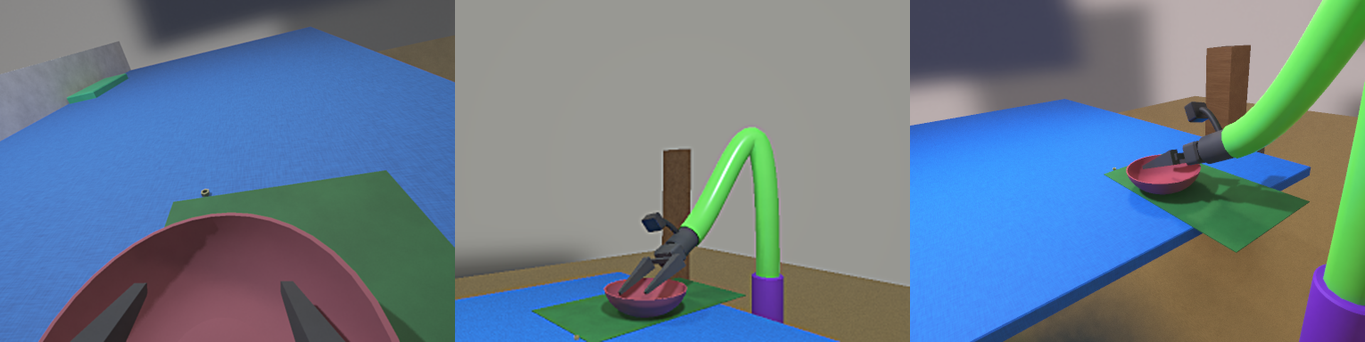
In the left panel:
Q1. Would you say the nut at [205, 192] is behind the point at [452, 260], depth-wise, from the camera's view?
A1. yes

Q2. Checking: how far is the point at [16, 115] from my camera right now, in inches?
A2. Somewhere near 33.4 in.

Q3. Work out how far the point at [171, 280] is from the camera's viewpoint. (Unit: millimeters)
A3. 188 mm, roughly.

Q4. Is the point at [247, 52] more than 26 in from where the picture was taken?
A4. yes

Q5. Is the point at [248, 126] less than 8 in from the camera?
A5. no

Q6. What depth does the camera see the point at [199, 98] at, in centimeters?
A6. The camera is 67.5 cm from the point at [199, 98].

